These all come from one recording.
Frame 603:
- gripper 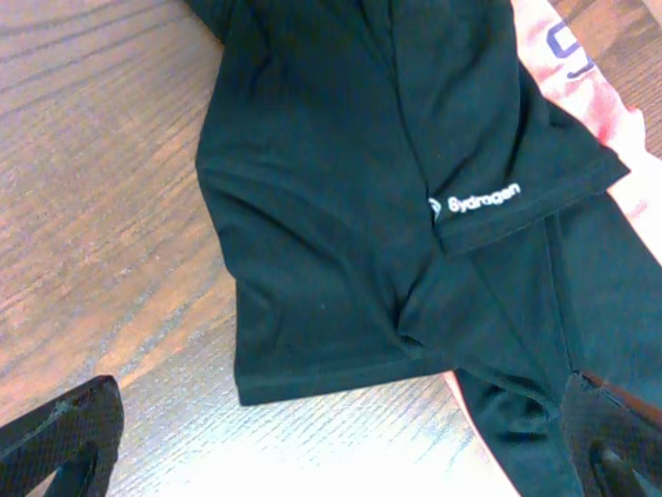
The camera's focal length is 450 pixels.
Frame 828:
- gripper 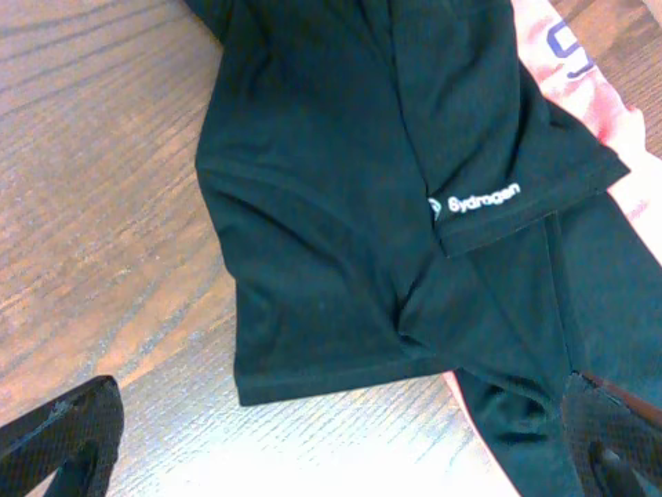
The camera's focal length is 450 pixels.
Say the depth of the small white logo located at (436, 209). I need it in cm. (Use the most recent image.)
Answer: 30.1 cm
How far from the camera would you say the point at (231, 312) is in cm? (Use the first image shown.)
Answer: 30.4 cm
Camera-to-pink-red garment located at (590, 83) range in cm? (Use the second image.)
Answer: 33.4 cm
